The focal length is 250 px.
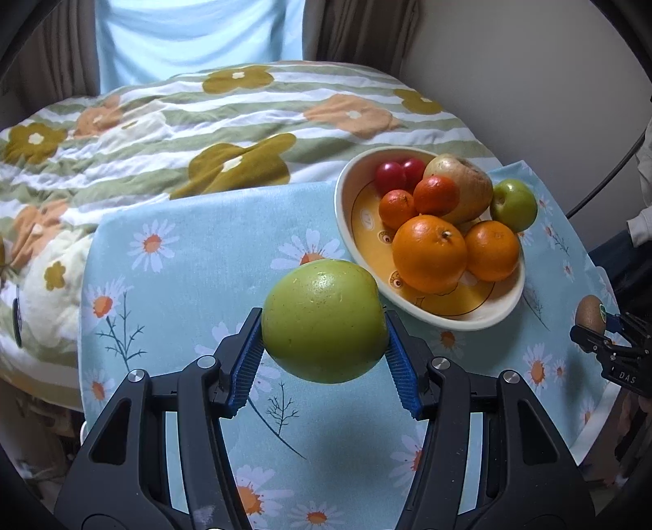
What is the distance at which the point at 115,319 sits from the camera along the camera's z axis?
0.486ft

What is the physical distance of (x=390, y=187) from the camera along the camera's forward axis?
230mm

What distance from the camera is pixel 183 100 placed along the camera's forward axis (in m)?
0.592

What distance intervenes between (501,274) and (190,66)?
4.842 ft

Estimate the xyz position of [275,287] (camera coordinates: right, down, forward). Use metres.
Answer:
(-0.022, 0.010, 0.107)

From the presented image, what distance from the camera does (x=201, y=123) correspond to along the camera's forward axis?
565 millimetres

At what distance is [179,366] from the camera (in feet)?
0.479

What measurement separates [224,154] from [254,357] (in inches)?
21.14

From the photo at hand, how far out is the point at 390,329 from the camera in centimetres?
10.4

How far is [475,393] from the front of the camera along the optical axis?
0.066 m

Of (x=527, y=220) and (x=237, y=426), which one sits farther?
(x=527, y=220)

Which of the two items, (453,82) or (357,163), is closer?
(357,163)

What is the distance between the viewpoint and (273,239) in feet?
0.680

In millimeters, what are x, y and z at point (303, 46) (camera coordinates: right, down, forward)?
(-121, -1151, 963)

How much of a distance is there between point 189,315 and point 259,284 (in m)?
0.060

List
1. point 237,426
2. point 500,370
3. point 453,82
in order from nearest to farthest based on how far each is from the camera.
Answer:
point 237,426 → point 500,370 → point 453,82

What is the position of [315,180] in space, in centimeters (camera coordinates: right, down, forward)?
(-2.1, -17.2, 49.7)

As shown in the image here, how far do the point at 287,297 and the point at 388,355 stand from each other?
0.168ft

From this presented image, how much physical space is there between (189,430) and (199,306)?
0.445 ft

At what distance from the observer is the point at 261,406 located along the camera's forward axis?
0.145m

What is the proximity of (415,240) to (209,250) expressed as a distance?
16.0 centimetres

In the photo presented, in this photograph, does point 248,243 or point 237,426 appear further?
point 248,243

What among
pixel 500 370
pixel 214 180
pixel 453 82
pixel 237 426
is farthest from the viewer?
pixel 453 82
